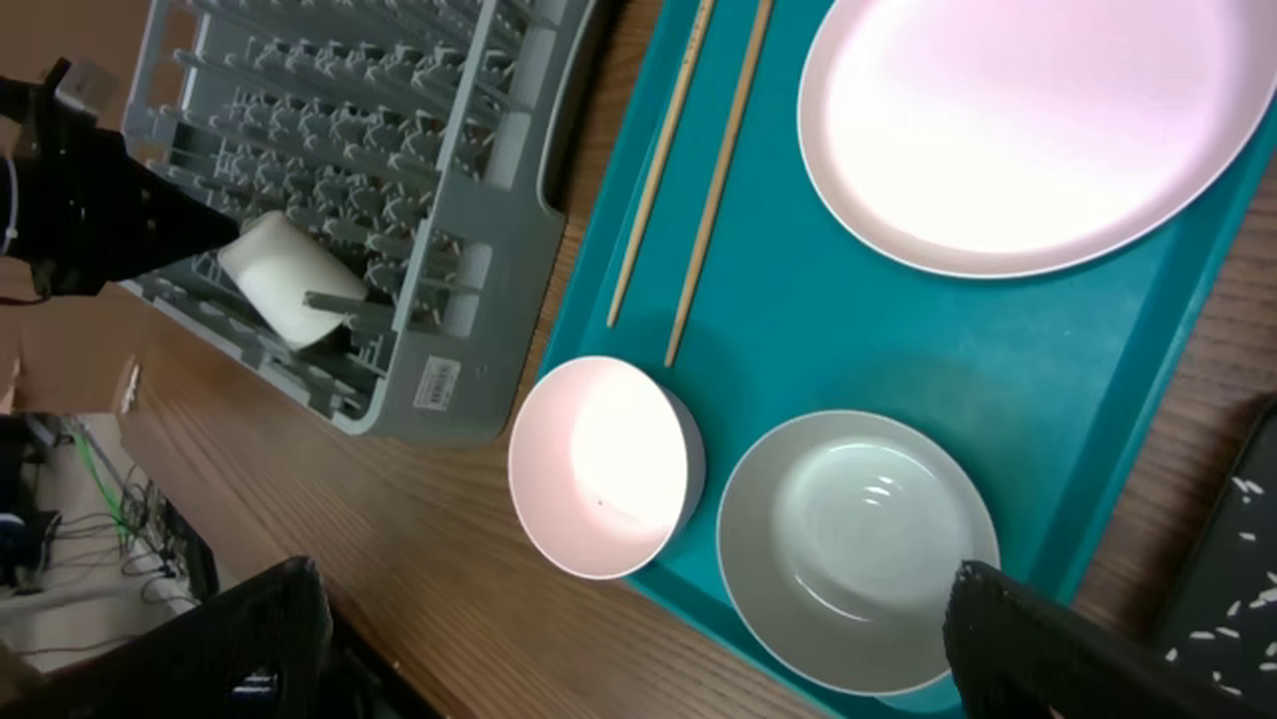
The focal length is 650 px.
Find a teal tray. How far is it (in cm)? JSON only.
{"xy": [1022, 366], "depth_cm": 29.2}
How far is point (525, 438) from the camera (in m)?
0.383
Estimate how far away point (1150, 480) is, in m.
0.264
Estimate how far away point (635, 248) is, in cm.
40.7
